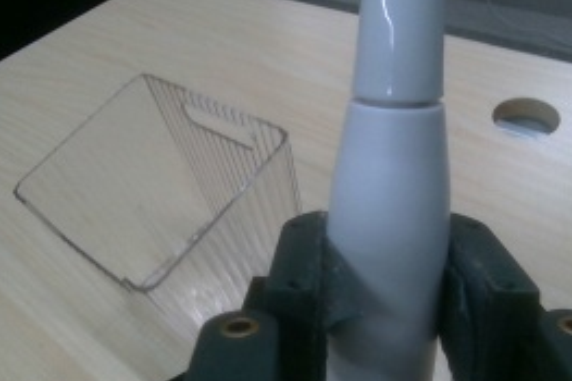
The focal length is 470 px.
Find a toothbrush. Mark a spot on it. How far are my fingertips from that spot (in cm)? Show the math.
Where the fingertips would meet: pixel (373, 245), depth ~ 11.2 cm
Toothbrush: pixel (390, 186), depth ~ 8.2 cm
Forward = object depth - fingertip depth = 8.2 - 11.2 = -3.0 cm
Right of the fingertips ~ 0.1 cm
Down from the fingertips ~ -1.2 cm
Straight-line distance = sqrt(forward**2 + right**2 + down**2) = sqrt((-3.0)**2 + 0.1**2 + (-1.2)**2) = 3.2 cm
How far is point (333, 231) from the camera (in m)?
0.089
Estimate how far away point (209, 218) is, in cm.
31.6
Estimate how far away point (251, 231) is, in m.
0.208
